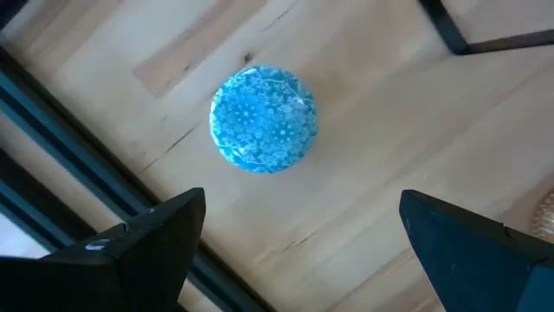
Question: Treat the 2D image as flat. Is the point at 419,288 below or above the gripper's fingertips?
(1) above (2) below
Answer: 2

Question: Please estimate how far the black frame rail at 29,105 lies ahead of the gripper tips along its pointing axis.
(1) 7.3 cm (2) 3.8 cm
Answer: 1

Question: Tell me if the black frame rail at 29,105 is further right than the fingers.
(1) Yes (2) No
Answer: 2

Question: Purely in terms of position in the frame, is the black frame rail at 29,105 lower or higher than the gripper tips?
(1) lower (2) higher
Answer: 2

